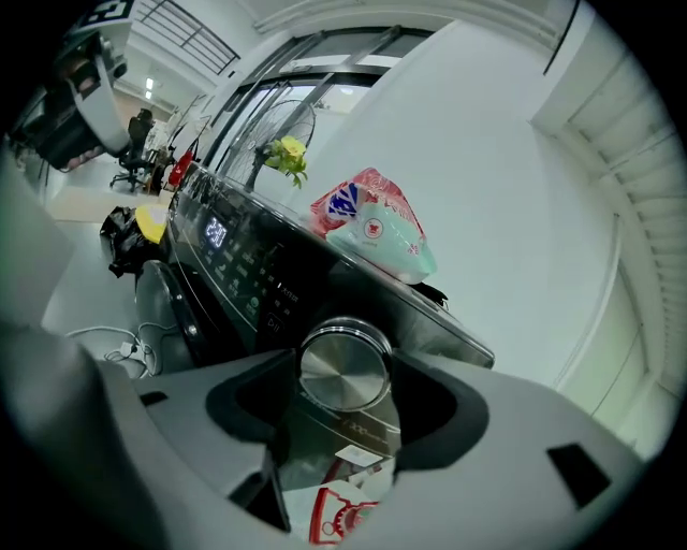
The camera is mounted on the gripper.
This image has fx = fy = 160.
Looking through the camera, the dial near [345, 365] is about 3.6 inches away.
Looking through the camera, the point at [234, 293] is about 5.3 inches away.
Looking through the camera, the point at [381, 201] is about 7.0 inches away.
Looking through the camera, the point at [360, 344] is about 3.6 inches away.
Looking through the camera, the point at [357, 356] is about 3.6 inches away.
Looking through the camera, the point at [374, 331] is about 4.0 inches away.
